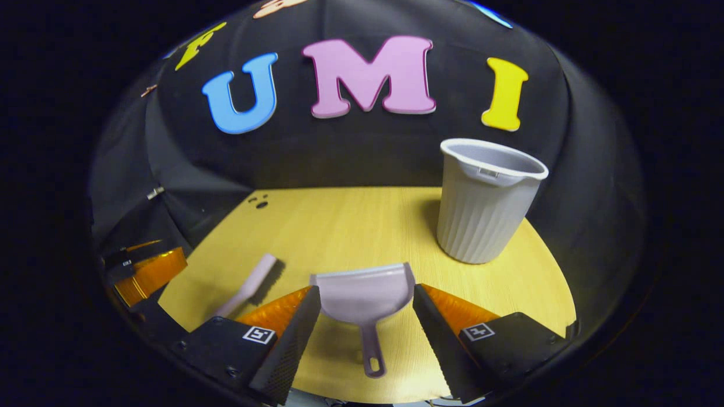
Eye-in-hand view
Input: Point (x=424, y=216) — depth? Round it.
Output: 41 centimeters
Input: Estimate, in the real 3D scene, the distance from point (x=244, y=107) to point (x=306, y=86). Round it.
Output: 20 centimeters
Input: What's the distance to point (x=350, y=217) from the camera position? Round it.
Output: 42 centimeters
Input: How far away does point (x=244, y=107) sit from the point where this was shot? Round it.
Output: 39 centimeters
